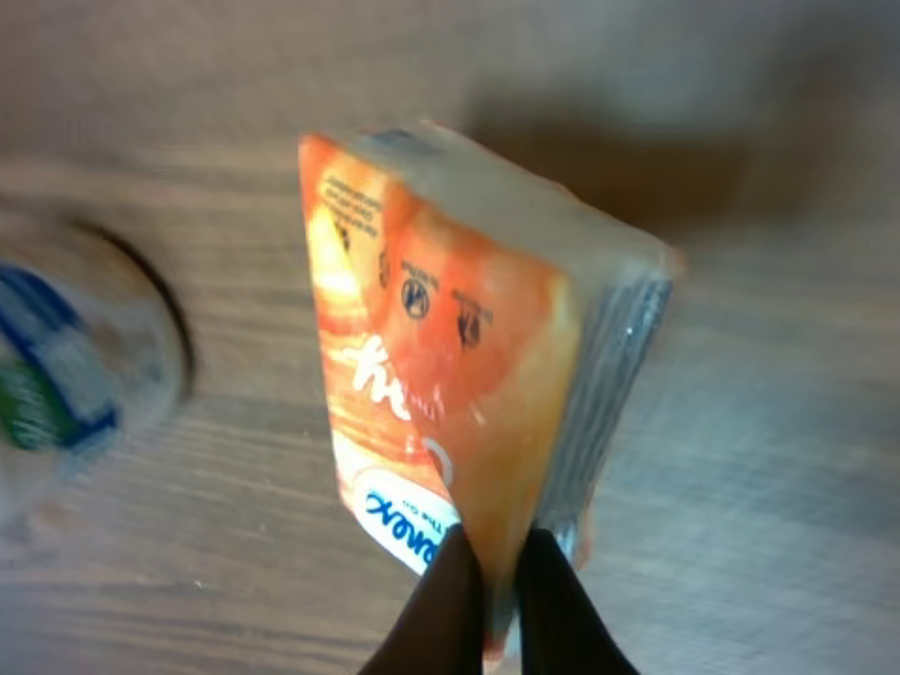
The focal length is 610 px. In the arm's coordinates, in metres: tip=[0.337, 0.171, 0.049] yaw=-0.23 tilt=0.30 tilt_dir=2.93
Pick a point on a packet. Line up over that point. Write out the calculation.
Packet: pixel (492, 289)
Spot straight below the gripper: (588, 389)
Offset right in the image ≈ -0.003 m
Offset up in the image ≈ 0.044 m
Image right, in the arm's axes = (cos(yaw), sin(yaw)) = (cos(-0.23), sin(-0.23)) = (0.974, -0.228)
Image up, in the arm's axes = (-sin(yaw), cos(yaw)) = (0.228, 0.974)
Move = offset right × image right + offset up × image up = -0.003 × (0.974, -0.228) + 0.044 × (0.228, 0.974) = (0.007, 0.044) m
Goal = tip + move = (0.337, 0.171) + (0.007, 0.044) = (0.344, 0.215) m
Length of the move = √(0.007² + 0.044²) = 0.045 m
Already lined up (within 0.02 m)? 0.045 ≥ 0.02, so no
